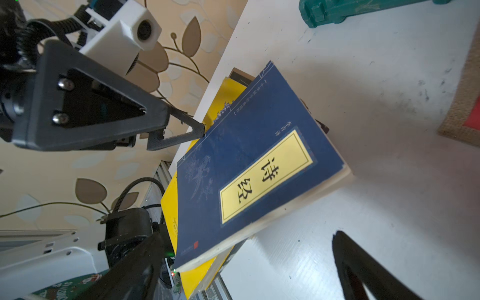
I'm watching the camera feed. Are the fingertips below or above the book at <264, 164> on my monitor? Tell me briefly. In the 2D image, the fingertips are below the book at <264, 164>.
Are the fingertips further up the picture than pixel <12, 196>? No.
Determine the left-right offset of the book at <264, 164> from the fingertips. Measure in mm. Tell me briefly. About 15 mm to the right.
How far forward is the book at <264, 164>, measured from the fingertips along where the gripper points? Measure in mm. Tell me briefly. Approximately 50 mm.
